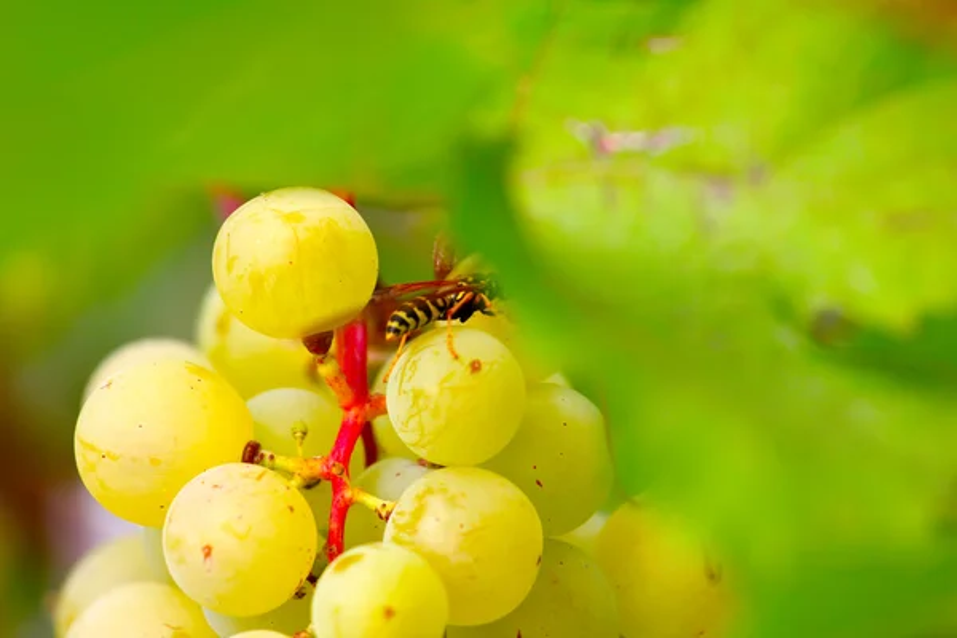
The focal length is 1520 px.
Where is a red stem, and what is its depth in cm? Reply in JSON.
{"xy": [348, 428], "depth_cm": 14.0}
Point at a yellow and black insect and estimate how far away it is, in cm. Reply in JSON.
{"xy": [439, 307], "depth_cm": 13.8}
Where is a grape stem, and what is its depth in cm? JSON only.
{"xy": [345, 439], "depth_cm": 13.9}
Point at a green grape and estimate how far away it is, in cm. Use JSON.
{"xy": [157, 436], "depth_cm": 13.9}
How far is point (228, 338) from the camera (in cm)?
16.9
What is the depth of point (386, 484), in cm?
14.2
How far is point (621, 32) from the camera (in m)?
0.132
